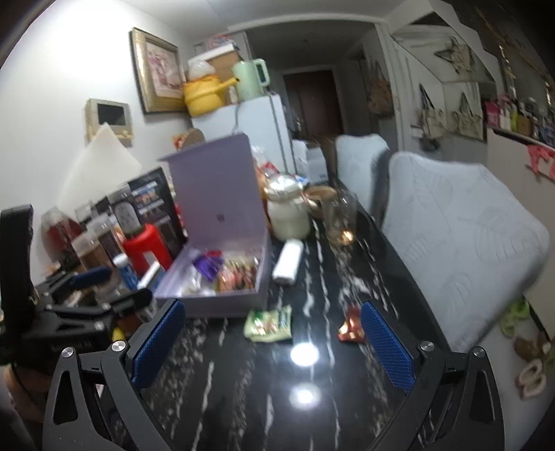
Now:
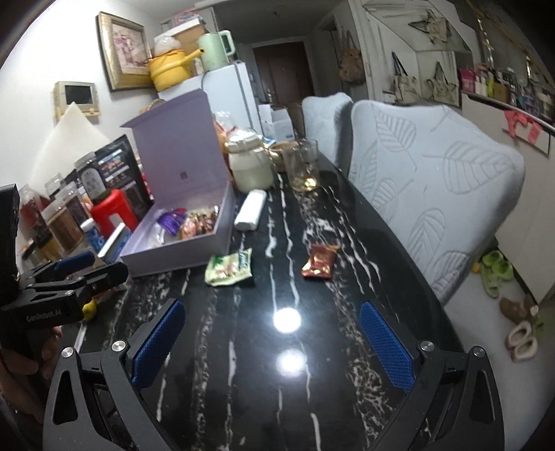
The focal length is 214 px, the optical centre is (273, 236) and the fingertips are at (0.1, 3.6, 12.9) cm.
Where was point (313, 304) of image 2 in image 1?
[346, 366]
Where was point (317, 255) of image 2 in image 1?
[353, 317]
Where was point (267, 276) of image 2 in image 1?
[304, 335]
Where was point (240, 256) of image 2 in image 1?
[280, 314]
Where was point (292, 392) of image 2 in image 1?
[322, 441]
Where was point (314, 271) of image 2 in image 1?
[349, 334]
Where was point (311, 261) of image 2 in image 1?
[347, 324]
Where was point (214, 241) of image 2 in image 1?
[255, 298]
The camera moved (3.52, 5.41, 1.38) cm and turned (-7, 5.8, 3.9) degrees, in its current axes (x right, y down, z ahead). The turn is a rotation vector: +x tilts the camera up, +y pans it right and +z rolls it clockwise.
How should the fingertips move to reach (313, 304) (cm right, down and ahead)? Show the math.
Match in image 1: (346, 366)
Lens distortion: too large to triangulate
Depth by eye ≈ 25.6 cm
Right of the camera ≈ 5.1 cm
Down from the camera ≈ 8.6 cm
From the fingertips = (right, down, depth) - fingertips = (5.1, 8.6, 25.6) - (0.1, 3.6, 12.9) = (5.0, 5.0, 12.7) cm
Would closing now pinch that exact spot? no
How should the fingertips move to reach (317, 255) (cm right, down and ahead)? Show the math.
Match in image 1: (353, 317)
Lens distortion: too large to triangulate
Depth by eye ≈ 30.8 cm
Right of the camera ≈ 6.5 cm
Down from the camera ≈ 2.7 cm
From the fingertips = (right, down, depth) - fingertips = (6.5, 2.7, 30.8) - (0.1, 3.6, 12.9) = (6.4, -0.9, 17.9) cm
Would closing now pinch that exact spot? no
